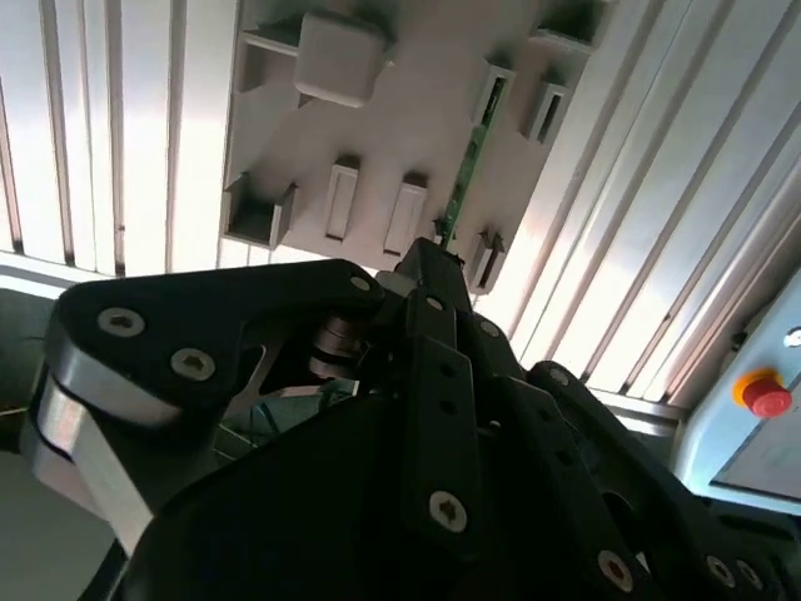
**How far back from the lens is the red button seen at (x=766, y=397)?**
36.2 cm

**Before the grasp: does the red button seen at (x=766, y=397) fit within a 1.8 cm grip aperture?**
no

